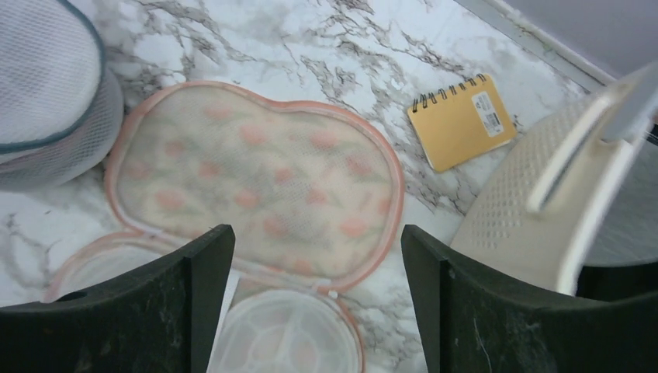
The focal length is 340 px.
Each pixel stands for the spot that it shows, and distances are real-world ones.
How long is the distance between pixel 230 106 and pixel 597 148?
12.95 inches

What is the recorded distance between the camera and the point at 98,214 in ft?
1.161

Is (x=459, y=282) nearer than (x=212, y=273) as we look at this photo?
Yes

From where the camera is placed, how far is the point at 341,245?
14.43 inches

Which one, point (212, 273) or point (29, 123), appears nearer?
point (212, 273)

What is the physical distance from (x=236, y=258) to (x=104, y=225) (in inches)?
5.66

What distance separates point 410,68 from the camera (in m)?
0.388

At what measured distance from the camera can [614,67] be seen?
1.303 ft

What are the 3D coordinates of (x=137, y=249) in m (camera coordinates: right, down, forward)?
(-0.205, 0.064, 0.352)

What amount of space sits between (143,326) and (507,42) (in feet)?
1.504

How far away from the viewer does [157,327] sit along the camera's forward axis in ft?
0.271

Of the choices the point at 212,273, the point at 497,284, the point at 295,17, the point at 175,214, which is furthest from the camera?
the point at 295,17

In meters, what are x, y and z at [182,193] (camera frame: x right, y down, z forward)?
(-0.160, 0.005, 0.361)

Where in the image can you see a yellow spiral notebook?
(462, 120)

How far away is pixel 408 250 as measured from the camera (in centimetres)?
14.0

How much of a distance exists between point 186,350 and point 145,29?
39.2cm

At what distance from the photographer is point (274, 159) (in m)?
0.370

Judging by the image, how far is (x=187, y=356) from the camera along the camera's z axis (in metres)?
0.100
